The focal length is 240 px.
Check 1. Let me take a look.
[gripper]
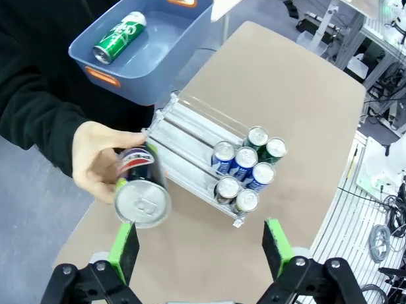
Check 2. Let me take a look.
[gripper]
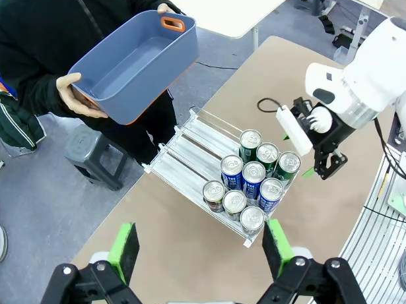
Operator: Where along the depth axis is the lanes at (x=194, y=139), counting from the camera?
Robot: 727 millimetres
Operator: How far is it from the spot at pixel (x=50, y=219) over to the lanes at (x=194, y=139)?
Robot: 1650 millimetres
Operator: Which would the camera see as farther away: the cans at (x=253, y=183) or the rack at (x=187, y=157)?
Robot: the rack
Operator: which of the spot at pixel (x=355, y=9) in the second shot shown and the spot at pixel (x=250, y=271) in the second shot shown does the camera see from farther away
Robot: the spot at pixel (x=355, y=9) in the second shot shown
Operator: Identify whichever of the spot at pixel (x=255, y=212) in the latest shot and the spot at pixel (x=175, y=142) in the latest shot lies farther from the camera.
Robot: the spot at pixel (x=175, y=142) in the latest shot
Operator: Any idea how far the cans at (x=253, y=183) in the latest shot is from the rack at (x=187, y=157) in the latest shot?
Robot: 261 millimetres
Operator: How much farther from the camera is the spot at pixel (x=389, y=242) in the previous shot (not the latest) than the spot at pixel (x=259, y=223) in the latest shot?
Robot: 216 millimetres
